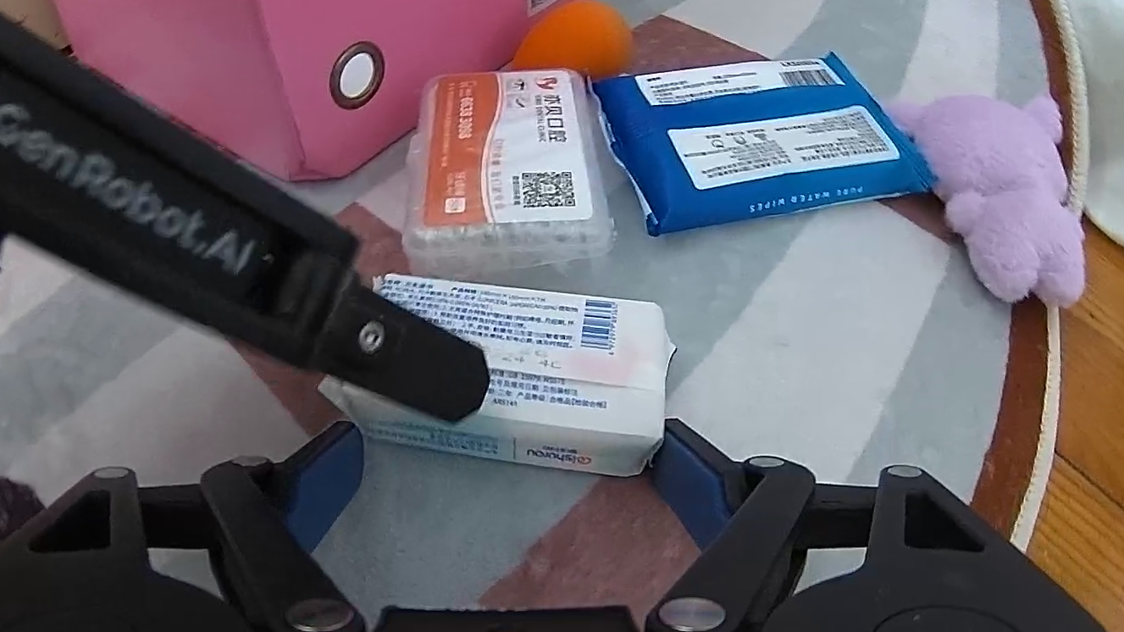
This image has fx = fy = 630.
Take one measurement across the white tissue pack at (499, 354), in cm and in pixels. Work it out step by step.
True span ≈ 4.3 cm
Endpoints: (485, 459), (508, 287)
Span in pixels = √((508 − 485)² + (459 − 287)²) = 174 px
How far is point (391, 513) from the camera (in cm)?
15.4
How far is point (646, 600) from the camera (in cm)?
13.6
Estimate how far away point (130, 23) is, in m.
0.237
